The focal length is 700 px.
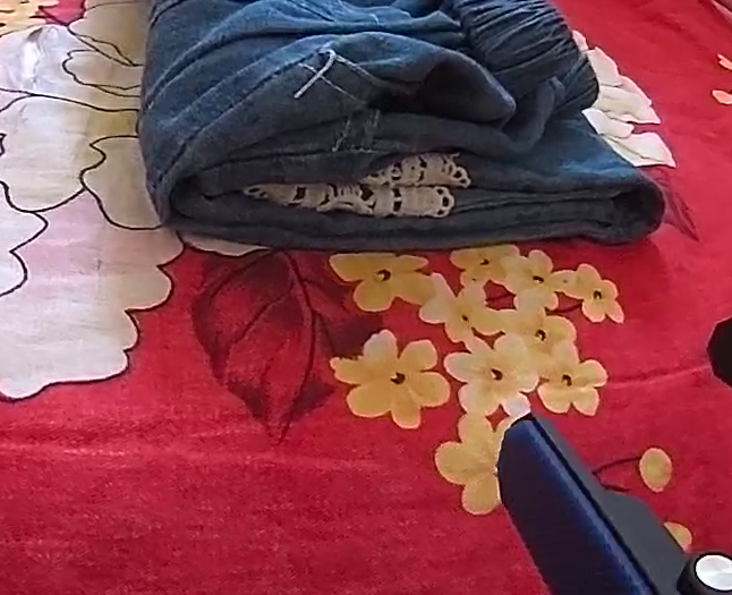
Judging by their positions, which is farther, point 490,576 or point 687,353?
point 687,353

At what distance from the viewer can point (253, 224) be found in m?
0.183

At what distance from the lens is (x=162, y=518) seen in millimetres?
126

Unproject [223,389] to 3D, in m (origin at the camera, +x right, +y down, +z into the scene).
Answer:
(-0.030, 0.020, 0.149)

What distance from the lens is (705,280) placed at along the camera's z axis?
25.2 centimetres

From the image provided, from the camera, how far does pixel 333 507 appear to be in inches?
5.55

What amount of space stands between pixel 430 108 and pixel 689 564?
0.142 metres

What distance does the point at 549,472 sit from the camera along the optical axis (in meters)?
0.106

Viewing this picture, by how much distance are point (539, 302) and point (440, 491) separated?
0.259ft

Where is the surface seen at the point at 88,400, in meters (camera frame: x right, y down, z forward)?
(-0.056, 0.022, 0.135)

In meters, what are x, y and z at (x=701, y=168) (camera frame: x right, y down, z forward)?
(0.176, -0.061, 0.327)

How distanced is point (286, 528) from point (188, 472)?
0.023 meters

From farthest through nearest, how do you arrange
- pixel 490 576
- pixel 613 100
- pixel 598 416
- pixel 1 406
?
1. pixel 613 100
2. pixel 598 416
3. pixel 490 576
4. pixel 1 406

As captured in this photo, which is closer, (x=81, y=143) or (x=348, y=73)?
(x=348, y=73)

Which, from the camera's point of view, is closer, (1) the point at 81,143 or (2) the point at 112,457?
(2) the point at 112,457

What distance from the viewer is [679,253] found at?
25.7cm

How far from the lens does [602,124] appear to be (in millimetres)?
312

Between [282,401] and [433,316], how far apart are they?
54 mm

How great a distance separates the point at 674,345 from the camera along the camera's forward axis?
21.9 cm

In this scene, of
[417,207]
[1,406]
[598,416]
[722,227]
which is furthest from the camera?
[722,227]

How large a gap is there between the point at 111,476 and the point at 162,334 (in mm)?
39

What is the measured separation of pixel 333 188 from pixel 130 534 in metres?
0.108

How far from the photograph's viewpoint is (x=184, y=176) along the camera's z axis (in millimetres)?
160
